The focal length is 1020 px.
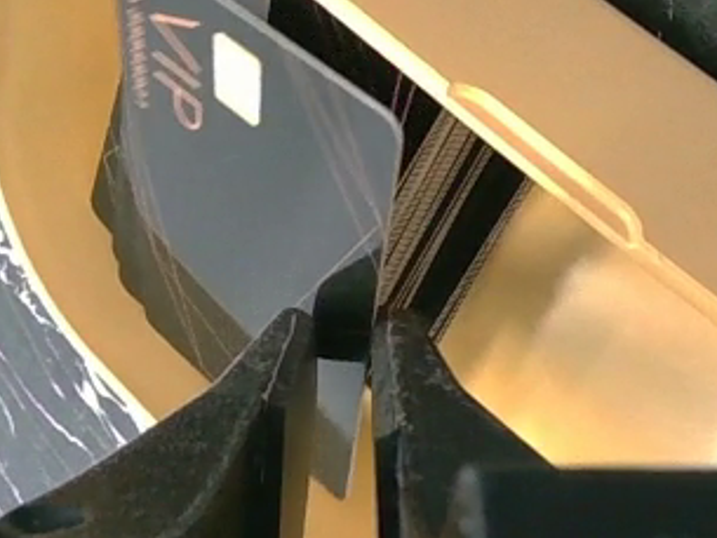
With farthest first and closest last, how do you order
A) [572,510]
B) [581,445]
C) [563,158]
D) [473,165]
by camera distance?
[581,445]
[473,165]
[563,158]
[572,510]

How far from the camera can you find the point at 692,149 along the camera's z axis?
0.110 meters

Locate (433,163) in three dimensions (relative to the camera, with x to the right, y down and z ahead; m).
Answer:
(0.011, -0.015, 0.143)

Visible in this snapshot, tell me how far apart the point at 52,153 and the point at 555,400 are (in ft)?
0.333

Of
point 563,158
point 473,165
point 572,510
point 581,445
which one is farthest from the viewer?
point 581,445

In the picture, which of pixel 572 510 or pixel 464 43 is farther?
pixel 464 43

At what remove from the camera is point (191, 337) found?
187mm

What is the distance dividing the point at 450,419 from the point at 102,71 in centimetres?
11.3

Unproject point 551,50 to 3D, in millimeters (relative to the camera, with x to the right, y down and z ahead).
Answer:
(22, -25, 116)

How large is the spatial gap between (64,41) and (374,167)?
0.072 meters

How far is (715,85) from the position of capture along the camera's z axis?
4.82 inches

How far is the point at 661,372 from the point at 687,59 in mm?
50

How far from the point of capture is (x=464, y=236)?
16.3cm

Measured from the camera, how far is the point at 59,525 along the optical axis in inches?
2.93

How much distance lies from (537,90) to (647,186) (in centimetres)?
1.6

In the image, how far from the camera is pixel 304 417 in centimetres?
13.5

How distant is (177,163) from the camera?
165 mm

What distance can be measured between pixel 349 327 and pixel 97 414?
0.177m

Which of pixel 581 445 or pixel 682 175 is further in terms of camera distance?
pixel 581 445

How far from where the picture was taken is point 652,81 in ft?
0.387

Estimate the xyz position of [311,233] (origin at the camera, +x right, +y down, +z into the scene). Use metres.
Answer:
(-0.007, -0.005, 0.149)

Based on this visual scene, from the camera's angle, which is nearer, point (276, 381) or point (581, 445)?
point (276, 381)

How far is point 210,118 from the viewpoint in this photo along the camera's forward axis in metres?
0.152
